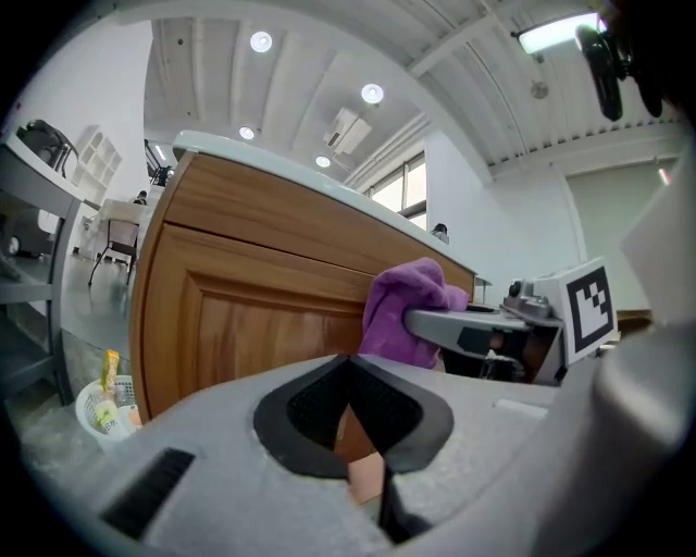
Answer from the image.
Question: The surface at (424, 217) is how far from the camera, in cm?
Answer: 349.0 cm.

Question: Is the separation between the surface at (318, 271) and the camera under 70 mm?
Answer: No.

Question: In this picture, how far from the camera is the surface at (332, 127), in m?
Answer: 4.106 m.

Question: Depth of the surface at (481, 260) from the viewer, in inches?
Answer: 79.9 in.

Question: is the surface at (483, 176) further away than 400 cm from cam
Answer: No.

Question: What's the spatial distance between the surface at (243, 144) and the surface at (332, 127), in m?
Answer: 5.992 m.

